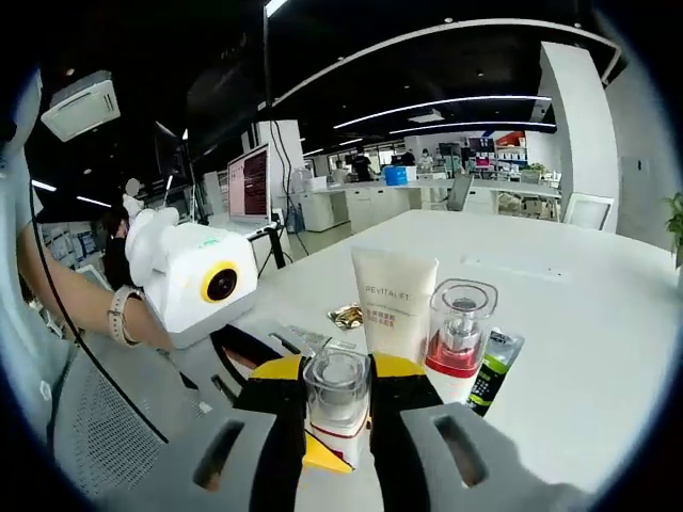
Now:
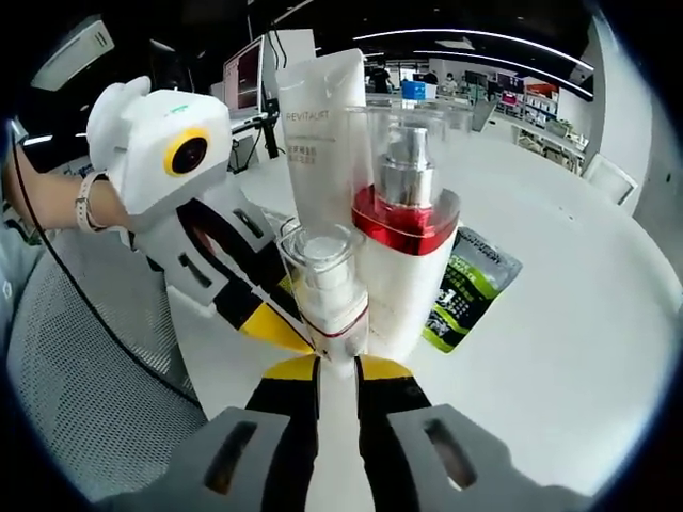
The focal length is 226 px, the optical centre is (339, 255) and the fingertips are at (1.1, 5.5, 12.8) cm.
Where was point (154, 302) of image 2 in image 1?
[189, 415]
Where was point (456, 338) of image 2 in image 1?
[482, 410]
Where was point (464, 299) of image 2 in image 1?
[483, 380]
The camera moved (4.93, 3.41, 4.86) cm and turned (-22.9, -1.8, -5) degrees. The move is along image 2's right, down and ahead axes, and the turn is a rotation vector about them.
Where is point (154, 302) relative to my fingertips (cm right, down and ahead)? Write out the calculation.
In image 1: (189, 415)
Lens distortion: too large to triangulate
Estimated depth ≈ 21.5 cm
Right of the camera ≈ -24.0 cm
Down from the camera ≈ 6.1 cm
From the fingertips = (right, down, depth) - fingertips = (-24.0, 6.1, 21.5) - (1.1, 5.5, 12.8) = (-25.1, 0.6, 8.7) cm
Between the fingers? no
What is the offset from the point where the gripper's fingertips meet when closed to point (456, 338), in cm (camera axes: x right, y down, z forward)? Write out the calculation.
In image 1: (482, 410)
Lens distortion: too large to triangulate
Estimated depth ≈ 16.1 cm
Right of the camera ≈ 9.8 cm
Down from the camera ≈ 6.9 cm
From the fingertips = (right, down, depth) - fingertips = (9.8, 6.9, 16.1) - (1.1, 5.5, 12.8) = (8.7, 1.4, 3.3) cm
Between the fingers? no
